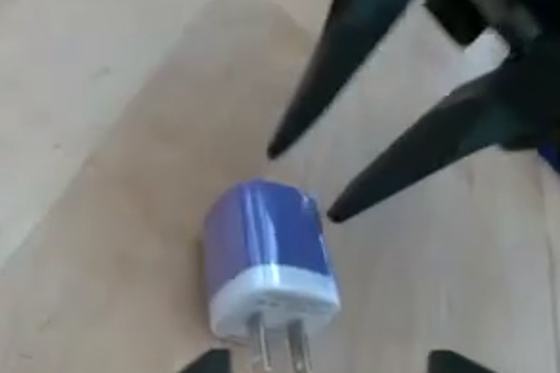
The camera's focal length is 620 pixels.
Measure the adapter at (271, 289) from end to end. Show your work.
Physical span ≈ 5.1 cm
Edge pixels: (271, 182), (271, 368)
Span in the image = 368 - 182 = 186 px
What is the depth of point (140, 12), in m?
0.22
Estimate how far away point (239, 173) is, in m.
0.21
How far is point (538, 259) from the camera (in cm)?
28.0
